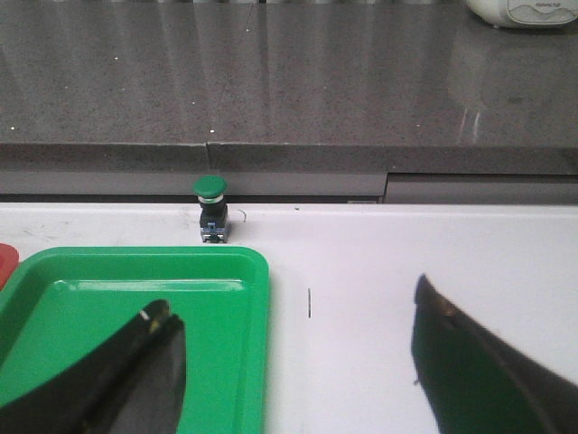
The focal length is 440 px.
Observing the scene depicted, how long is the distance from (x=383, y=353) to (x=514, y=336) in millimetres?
129

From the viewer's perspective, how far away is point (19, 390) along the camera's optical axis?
15.09 inches

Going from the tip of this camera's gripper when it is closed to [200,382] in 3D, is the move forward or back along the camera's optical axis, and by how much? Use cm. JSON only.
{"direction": "forward", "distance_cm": 27.7}

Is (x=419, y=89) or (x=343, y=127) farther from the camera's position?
(x=419, y=89)

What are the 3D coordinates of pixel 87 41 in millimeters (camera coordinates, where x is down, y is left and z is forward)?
(-295, 356, 802)

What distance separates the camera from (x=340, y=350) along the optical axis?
0.419m

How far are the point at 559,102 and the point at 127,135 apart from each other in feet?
1.890

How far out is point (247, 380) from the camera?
0.365 m

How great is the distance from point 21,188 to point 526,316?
24.53 inches

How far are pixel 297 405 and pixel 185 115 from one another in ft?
1.262

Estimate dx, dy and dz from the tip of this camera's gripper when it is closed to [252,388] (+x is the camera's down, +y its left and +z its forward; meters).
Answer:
(0.114, 0.030, 0.243)

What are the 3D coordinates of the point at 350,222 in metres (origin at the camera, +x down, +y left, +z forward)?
(0.021, -0.082, 0.561)

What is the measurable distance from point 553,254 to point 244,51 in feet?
1.828

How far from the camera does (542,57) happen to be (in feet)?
2.456

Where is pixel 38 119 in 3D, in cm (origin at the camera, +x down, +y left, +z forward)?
(-11.2, 31.9, 57.8)

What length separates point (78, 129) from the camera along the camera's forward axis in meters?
0.557

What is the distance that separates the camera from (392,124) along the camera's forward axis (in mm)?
570

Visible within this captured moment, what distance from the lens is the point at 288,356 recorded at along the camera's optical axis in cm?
41.4

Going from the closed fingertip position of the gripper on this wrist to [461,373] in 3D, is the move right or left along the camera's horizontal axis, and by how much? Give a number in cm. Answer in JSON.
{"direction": "right", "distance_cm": 3.1}

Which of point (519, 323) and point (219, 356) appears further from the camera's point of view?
point (519, 323)

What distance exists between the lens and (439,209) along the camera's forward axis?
581 millimetres

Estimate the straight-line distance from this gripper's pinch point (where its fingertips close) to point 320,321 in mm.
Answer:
339

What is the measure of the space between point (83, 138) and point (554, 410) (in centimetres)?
56.6

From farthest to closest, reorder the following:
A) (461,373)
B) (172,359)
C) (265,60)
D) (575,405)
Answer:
(265,60)
(172,359)
(461,373)
(575,405)

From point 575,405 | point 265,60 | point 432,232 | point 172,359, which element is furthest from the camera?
point 265,60

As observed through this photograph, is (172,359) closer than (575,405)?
No

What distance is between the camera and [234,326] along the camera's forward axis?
43.9 cm
